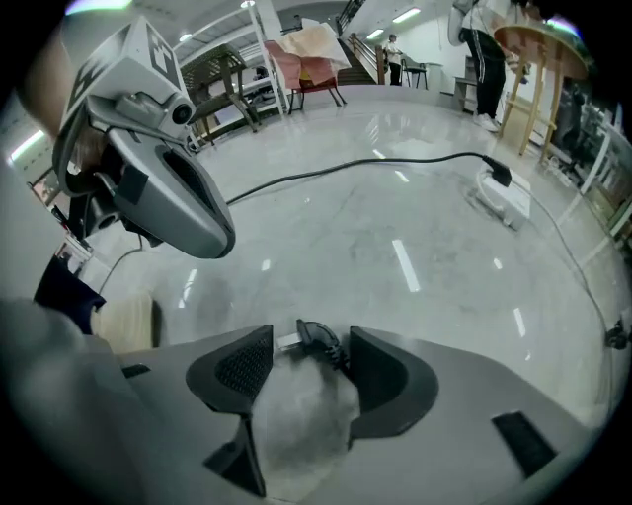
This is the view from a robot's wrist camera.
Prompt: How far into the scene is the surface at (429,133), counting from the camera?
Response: 35.1 centimeters

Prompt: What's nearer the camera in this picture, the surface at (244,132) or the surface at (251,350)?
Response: the surface at (251,350)

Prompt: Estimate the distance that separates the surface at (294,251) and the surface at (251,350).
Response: 10.9 centimeters

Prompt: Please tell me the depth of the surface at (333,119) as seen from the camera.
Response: 62.1 centimeters

